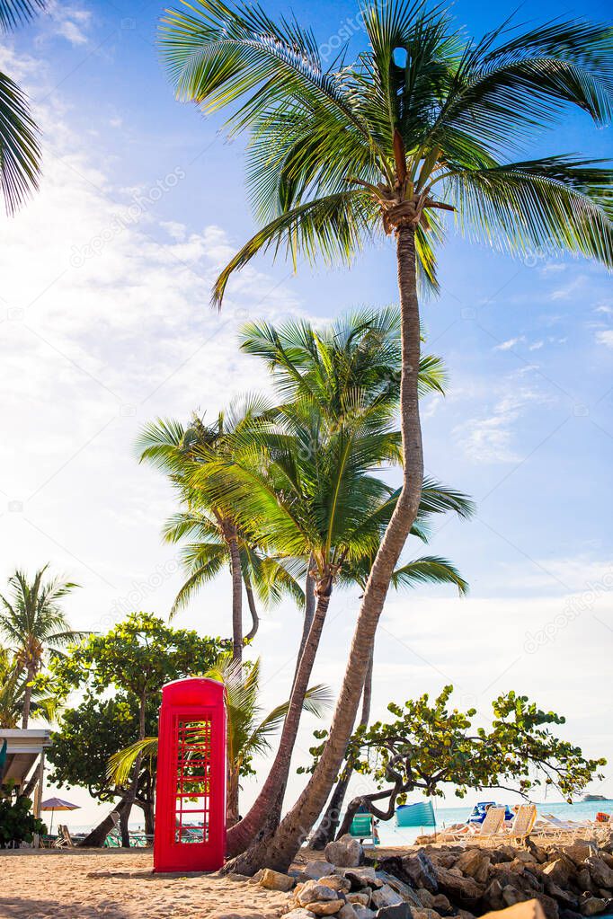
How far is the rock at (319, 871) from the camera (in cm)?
853.1
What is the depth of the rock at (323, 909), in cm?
685.2
